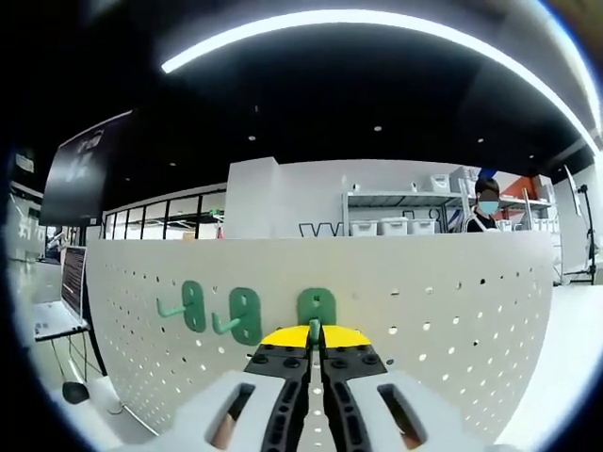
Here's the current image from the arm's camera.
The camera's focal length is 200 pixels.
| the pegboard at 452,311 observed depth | 0.4 ft. |
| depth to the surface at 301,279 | 0.4 ft. |
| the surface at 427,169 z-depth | 8.5 ft. |
